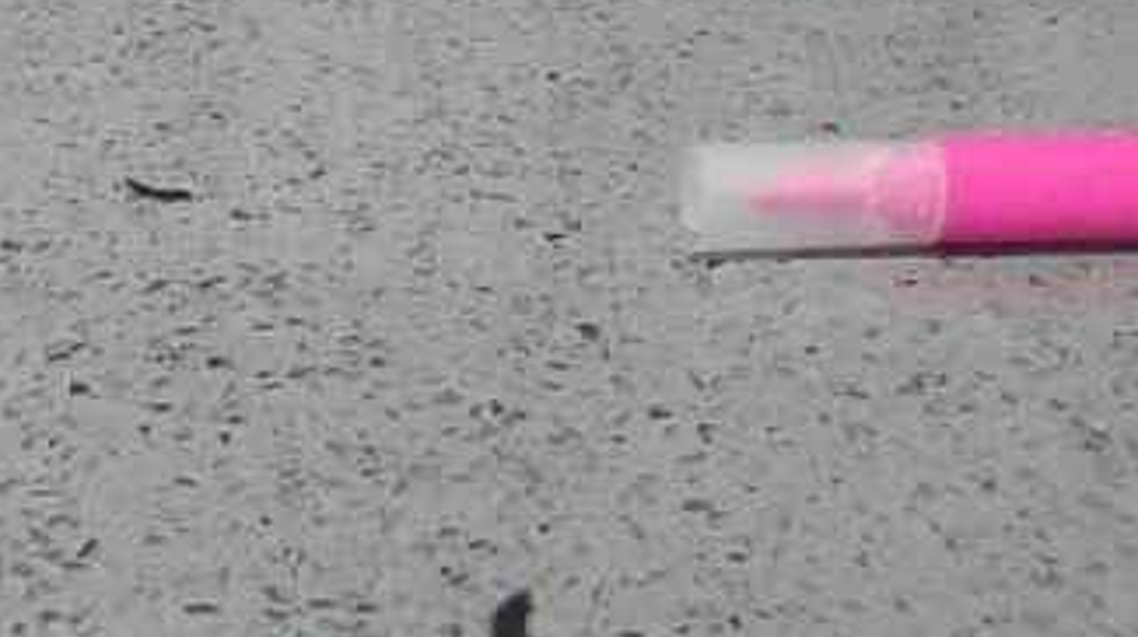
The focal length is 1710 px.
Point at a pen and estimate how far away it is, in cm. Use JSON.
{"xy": [1129, 187], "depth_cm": 24.1}
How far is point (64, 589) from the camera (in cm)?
17.9
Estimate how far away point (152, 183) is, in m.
0.245
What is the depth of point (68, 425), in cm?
20.0
